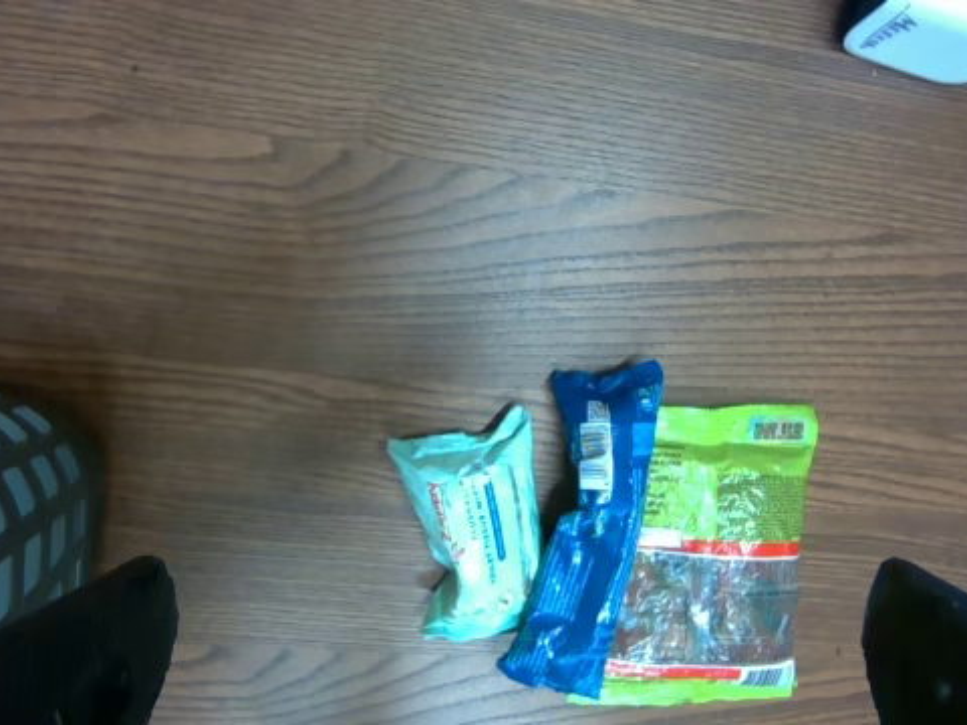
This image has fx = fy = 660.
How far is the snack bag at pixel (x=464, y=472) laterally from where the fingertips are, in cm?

Left 2.4 centimetres.

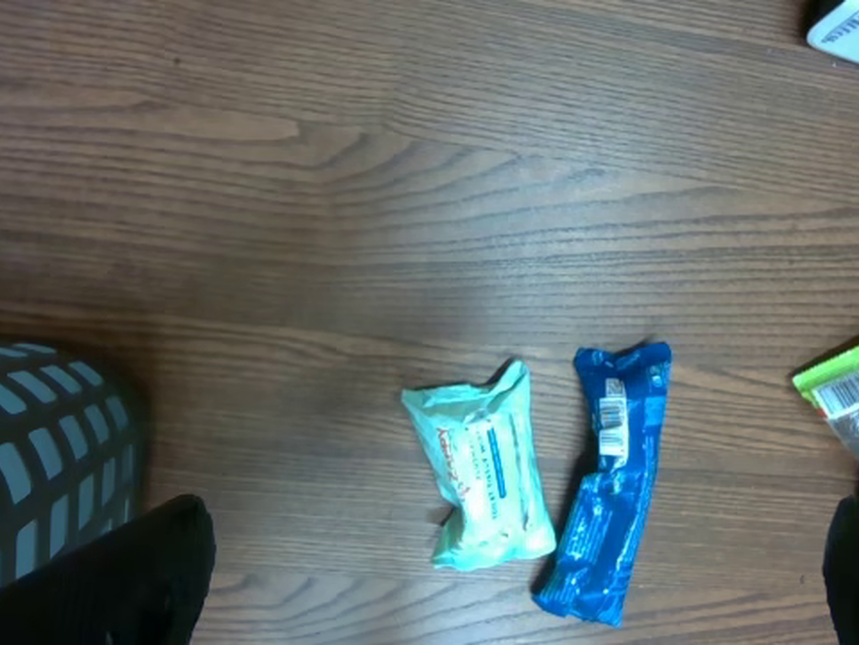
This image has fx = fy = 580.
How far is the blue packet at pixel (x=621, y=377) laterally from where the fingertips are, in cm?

Right 7.0 centimetres.

